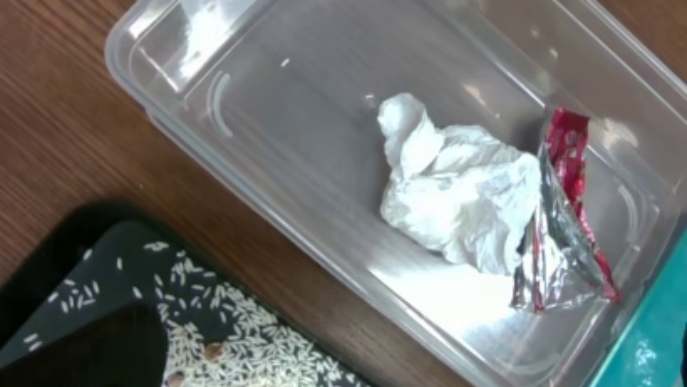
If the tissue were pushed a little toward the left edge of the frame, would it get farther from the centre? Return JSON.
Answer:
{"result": "no"}
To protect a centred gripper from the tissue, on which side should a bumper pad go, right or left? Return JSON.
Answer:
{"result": "right"}
